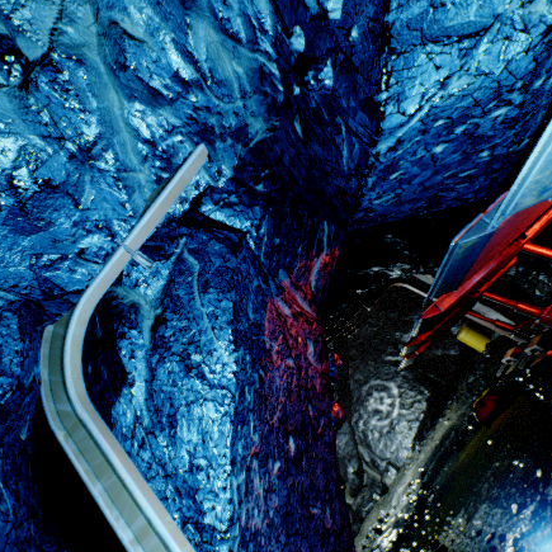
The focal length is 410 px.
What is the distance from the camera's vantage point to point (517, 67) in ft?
5.56

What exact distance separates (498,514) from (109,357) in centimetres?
699

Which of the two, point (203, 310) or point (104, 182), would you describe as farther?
point (203, 310)

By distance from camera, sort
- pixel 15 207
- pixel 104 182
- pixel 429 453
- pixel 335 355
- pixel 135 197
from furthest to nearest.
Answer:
pixel 429 453 > pixel 335 355 > pixel 135 197 > pixel 104 182 > pixel 15 207

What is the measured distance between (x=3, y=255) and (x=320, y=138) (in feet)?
5.57

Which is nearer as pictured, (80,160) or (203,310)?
(80,160)

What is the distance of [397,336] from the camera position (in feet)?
59.6

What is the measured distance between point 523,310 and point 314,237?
795 cm

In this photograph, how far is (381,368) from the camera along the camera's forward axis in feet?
59.1

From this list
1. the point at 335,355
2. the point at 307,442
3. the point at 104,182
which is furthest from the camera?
the point at 335,355

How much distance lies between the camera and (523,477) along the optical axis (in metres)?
6.79

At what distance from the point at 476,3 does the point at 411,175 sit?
2.74 ft

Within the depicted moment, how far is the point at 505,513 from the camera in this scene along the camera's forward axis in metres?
6.48

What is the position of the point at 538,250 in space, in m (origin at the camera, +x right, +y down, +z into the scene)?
(4.16, -0.40, 7.13)

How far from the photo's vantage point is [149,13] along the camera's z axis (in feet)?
5.94

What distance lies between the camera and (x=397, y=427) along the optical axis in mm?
16640

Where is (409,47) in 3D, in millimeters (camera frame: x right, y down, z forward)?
(459, -808, 1515)

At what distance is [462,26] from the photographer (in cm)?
153

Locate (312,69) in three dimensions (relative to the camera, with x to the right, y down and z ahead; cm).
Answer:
(15, -88, 177)

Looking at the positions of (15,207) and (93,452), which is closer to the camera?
(15,207)

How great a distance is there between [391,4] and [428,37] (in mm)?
208

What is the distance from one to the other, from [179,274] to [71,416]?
98 cm

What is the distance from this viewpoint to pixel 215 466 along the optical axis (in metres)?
2.08
